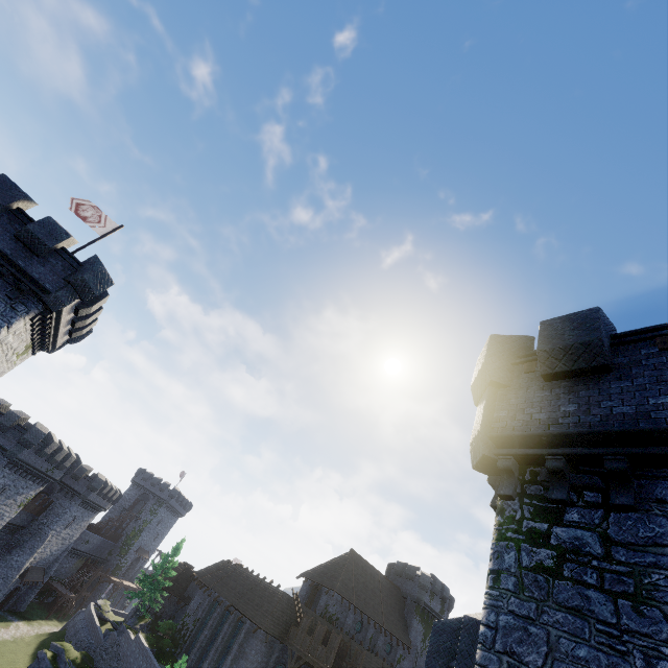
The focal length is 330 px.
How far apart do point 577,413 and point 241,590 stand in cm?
4164

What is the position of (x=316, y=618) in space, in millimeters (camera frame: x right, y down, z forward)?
(-1785, 29485, 34625)

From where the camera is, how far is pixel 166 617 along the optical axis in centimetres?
4469

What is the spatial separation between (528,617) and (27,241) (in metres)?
23.1

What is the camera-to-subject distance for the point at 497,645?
5574 mm

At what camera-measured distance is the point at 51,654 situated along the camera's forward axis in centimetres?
3319

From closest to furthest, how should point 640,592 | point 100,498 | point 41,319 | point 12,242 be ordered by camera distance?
point 640,592 → point 12,242 → point 41,319 → point 100,498

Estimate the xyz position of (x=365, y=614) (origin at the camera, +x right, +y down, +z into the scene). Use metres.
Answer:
(3.78, 33.27, 39.66)

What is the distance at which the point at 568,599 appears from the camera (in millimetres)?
5418

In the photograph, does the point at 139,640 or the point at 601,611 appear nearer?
the point at 601,611

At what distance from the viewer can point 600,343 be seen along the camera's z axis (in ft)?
24.4

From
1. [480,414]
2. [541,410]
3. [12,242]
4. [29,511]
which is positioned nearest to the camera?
[541,410]

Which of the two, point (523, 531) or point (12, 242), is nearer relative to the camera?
point (523, 531)

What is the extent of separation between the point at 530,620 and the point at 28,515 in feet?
197

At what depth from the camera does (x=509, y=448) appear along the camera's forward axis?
768cm

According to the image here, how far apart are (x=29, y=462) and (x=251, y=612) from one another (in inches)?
1053

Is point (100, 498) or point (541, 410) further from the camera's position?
point (100, 498)

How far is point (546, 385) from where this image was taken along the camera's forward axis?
8.12 m

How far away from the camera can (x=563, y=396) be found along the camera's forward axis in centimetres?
762

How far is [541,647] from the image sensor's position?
5.21 m

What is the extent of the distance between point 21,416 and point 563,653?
4459cm

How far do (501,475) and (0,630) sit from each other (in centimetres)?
6169

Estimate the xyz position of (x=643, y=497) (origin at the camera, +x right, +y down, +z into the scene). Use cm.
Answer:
(532, 281, 575)
